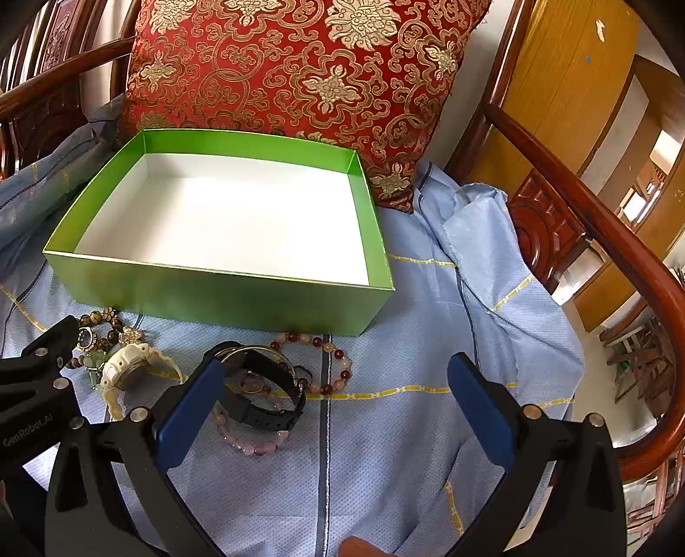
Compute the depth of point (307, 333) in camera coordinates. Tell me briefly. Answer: 217 mm, roughly.
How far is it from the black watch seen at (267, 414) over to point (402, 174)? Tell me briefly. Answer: Somewhere around 310 mm.
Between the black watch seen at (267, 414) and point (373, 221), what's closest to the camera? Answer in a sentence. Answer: The black watch seen at (267, 414) is in front.
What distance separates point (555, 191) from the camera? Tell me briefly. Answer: Close to 221 mm.
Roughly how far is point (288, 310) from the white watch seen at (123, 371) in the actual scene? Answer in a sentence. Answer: I'd say 124 mm.
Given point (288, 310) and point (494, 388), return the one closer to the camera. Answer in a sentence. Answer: Point (494, 388) is the nearer one.
